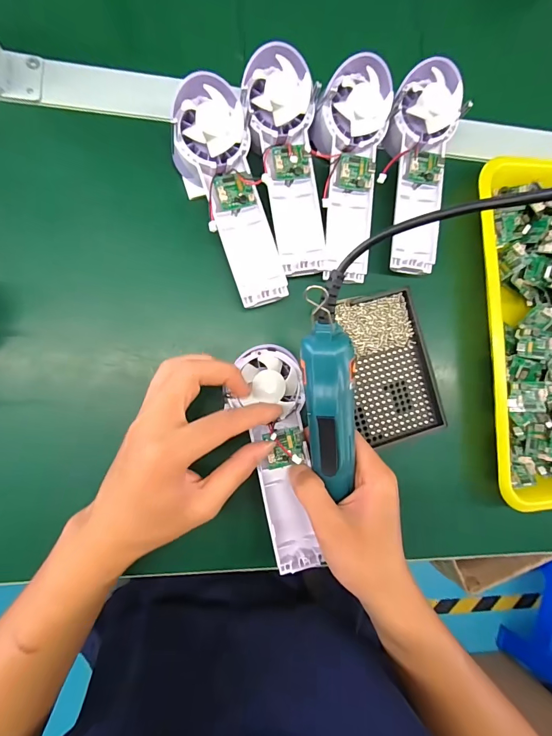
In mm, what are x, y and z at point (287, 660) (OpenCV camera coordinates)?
(9, 239, 297)

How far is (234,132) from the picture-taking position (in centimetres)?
29.3

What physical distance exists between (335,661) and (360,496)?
143 millimetres

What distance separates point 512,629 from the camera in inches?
43.43

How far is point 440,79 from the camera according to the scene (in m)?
0.314

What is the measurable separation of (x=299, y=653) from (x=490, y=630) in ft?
3.988

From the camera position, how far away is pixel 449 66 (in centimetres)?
31.2

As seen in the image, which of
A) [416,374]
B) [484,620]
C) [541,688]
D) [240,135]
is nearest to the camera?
[240,135]

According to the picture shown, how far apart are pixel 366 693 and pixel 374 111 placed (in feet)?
1.489

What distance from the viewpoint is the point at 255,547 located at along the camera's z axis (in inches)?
13.27

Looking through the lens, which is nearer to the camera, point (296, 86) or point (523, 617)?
point (296, 86)

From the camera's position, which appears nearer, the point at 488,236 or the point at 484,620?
the point at 488,236

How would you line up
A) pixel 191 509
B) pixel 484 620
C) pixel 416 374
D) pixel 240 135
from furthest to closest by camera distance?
pixel 484 620 > pixel 416 374 > pixel 240 135 > pixel 191 509

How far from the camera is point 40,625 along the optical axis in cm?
23.7

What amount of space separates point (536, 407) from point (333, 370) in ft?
0.781

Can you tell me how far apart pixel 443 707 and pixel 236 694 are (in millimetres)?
150

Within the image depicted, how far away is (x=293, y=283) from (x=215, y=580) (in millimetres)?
346

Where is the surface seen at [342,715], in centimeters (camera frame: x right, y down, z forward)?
(4.7, 24.6, 25.8)

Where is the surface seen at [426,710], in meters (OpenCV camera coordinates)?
(0.109, 0.247, 0.263)

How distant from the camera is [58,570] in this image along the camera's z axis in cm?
24.6

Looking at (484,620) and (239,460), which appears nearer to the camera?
(239,460)

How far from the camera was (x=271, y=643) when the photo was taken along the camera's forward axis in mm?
311

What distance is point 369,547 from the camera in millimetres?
254
